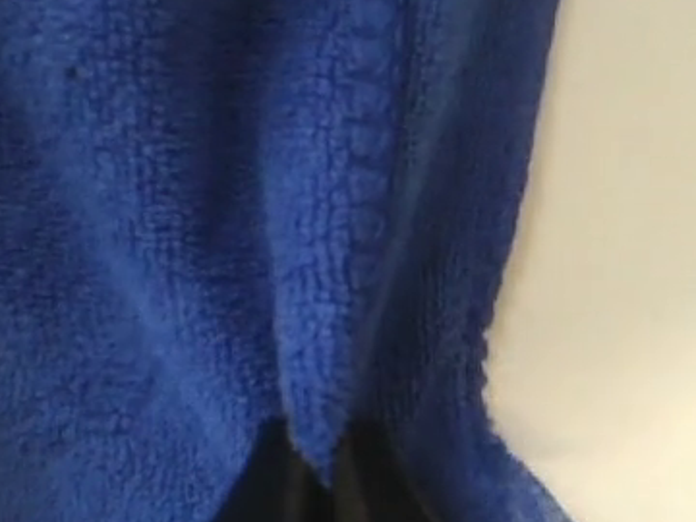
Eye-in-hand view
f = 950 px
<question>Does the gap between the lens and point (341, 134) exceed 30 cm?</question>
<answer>no</answer>
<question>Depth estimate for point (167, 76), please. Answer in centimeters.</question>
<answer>11.9 cm</answer>
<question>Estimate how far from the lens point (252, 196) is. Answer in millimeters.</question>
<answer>127 mm</answer>
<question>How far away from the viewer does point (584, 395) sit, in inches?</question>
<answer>5.7 in</answer>
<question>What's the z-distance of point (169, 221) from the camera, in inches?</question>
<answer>4.9 in</answer>
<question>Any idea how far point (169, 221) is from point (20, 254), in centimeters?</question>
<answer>2.7 cm</answer>
